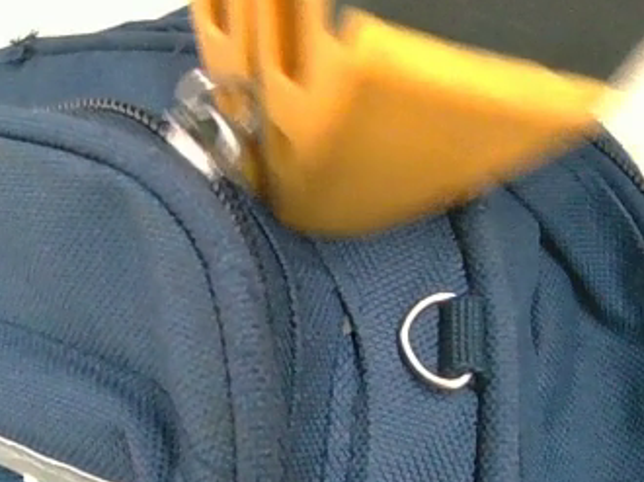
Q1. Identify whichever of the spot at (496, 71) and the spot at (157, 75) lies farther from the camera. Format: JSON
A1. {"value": "spot at (157, 75)"}

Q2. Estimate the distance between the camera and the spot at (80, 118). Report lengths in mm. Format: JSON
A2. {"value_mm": 100}

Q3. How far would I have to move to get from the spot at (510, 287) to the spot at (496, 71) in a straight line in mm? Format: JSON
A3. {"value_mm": 43}

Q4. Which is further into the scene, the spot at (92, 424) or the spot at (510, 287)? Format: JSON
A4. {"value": "spot at (510, 287)"}

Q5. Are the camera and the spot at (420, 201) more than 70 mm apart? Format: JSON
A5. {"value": true}

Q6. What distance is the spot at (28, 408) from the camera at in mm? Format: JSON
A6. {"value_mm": 102}

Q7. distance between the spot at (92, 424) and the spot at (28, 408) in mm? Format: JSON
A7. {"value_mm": 15}

